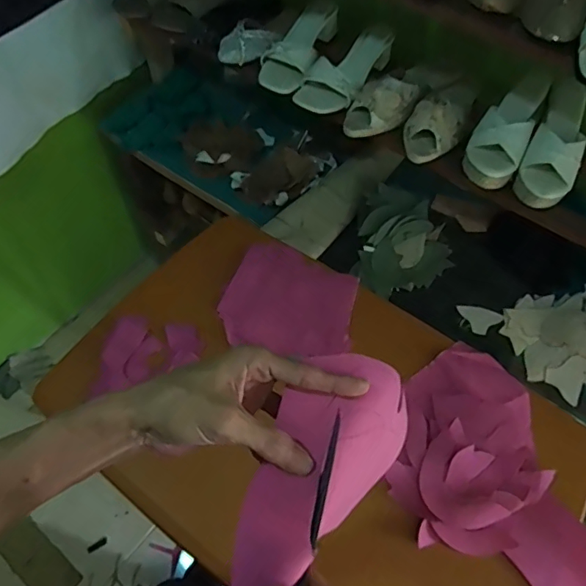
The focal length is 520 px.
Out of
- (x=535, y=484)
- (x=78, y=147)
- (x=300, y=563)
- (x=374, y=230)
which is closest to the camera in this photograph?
(x=300, y=563)

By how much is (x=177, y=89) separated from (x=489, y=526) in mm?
1113

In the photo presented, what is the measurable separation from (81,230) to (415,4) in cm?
109.8

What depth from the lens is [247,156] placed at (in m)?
1.178

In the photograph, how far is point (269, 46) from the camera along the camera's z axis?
93.5 cm

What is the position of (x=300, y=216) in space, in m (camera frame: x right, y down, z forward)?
(0.015, -0.153, 1.031)

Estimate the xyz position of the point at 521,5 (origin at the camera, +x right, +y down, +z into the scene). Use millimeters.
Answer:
(286, -359, 646)

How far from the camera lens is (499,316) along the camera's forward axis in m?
0.966

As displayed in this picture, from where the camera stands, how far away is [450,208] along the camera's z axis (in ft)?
3.643

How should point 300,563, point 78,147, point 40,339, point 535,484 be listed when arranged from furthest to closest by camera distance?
point 40,339 → point 78,147 → point 535,484 → point 300,563

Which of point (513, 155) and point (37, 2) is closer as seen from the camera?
point (513, 155)

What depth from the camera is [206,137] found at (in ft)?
3.716

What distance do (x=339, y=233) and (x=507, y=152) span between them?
1.177 feet

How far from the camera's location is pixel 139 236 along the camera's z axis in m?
1.586

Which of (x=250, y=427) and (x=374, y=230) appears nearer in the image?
(x=250, y=427)

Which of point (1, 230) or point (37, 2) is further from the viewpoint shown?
point (1, 230)

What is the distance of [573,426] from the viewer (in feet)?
2.656

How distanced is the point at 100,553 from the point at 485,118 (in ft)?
4.363

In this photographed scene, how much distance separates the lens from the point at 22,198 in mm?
1224

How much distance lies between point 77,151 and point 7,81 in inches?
8.89

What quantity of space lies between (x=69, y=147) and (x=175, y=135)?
25.6 centimetres

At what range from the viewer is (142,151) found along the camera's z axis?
1167 millimetres

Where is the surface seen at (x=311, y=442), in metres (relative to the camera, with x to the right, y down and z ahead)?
(0.013, 0.106, 0.366)
